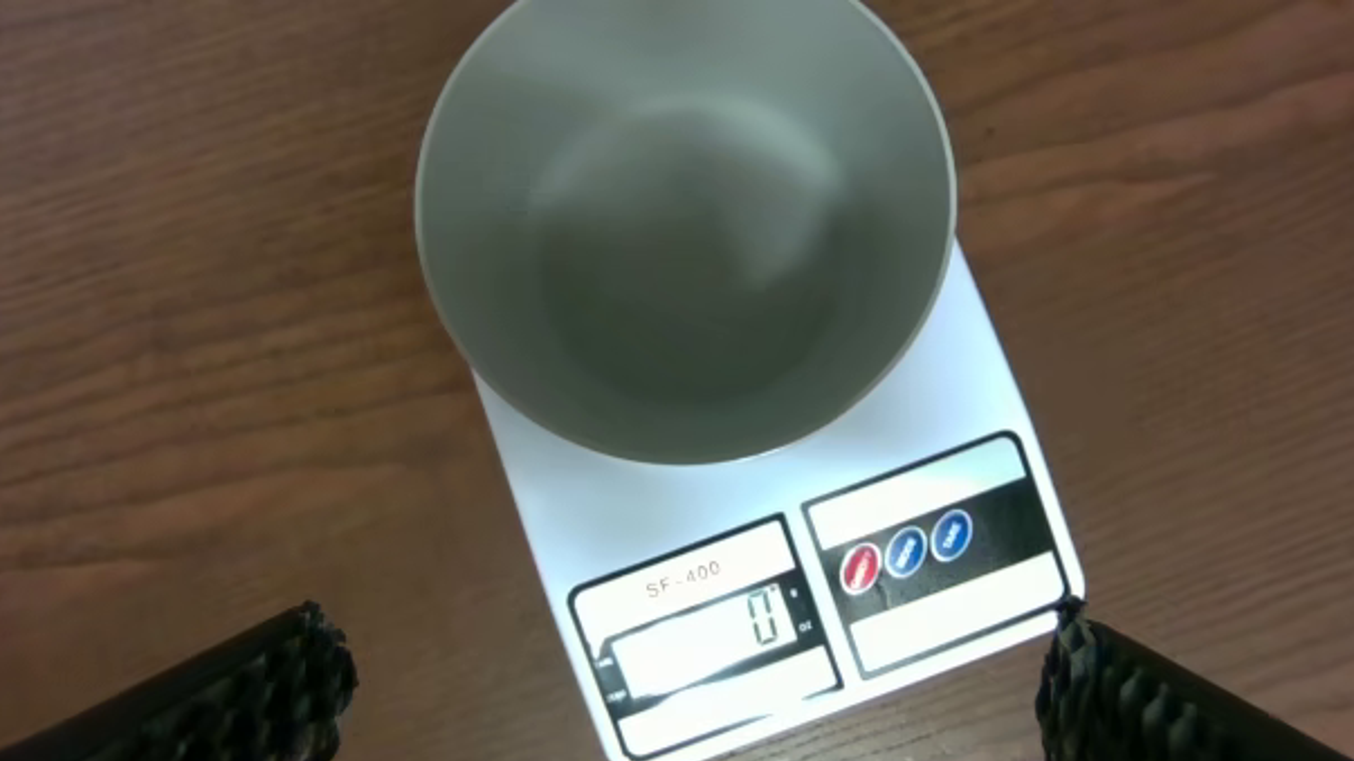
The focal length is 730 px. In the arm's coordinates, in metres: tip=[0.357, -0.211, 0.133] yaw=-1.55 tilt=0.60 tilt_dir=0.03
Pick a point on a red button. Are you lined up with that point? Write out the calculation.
Red button: at (861, 560)
Going straight down, the gripper lands at: (697, 579)
Gap right in the picture ≈ 0.048 m
Gap up in the picture ≈ 0.006 m
Picture right, in the arm's axes = (cos(yaw), sin(yaw)) = (cos(-1.55), sin(-1.55)) = (0.021, -1.000)
Picture up, in the arm's axes = (-sin(yaw), cos(yaw)) = (1.000, 0.021)
Move = gap right × picture right + gap up × picture up = 0.048 × (0.021, -1.000) + 0.006 × (1.000, 0.021) = (0.007, -0.048) m
New position = tip + move = (0.357, -0.211) + (0.007, -0.048) = (0.364, -0.259) m
Distance to move = √(0.007² + (-0.048)²) = 0.049 m
Lined up (within 0.02 m)? 0.049 ≥ 0.02, so no
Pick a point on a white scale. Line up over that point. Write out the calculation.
White scale: at (775, 582)
Going straight down, the gripper lands at: (697, 579)
Gap right in the picture ≈ 0.023 m
Gap up in the picture ≈ 0.000 m
Picture right, in the arm's axes = (cos(yaw), sin(yaw)) = (cos(-1.55), sin(-1.55)) = (0.021, -1.000)
Picture up, in the arm's axes = (-sin(yaw), cos(yaw)) = (1.000, 0.021)
Move = gap right × picture right + gap up × picture up = 0.023 × (0.021, -1.000) + 0.000 × (1.000, 0.021) = (0.000, -0.023) m
New position = tip + move = (0.357, -0.211) + (0.000, -0.023) = (0.357, -0.234) m
Distance to move = √(0.000² + (-0.023)²) = 0.023 m
Lined up already (within 0.02 m)? 0.023 ≥ 0.02, so no
